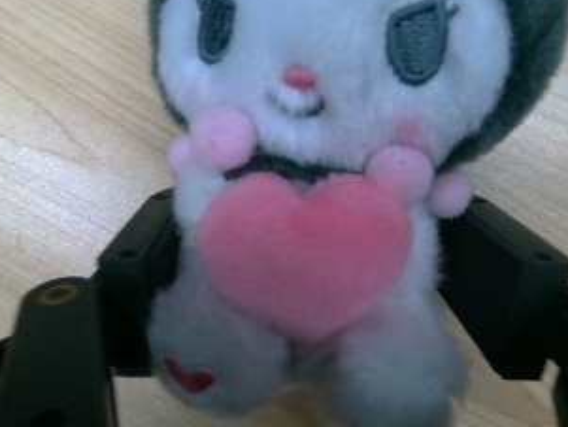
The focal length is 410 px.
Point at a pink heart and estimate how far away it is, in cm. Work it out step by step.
Pixel: (304, 252)
Edge pixels: (262, 319), (339, 176)
Size in the image = √((339 − 262)² + (319 − 176)²) = 162 px
Physical size ≈ 2.3 cm
Depth = focal length × physical size ÷ size in the image = 410 × 2.3 ÷ 162 = 5.8 cm
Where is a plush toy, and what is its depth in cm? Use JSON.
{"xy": [348, 80], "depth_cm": 5.7}
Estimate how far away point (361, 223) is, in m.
0.056
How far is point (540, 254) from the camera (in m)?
0.067
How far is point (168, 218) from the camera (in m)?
0.078
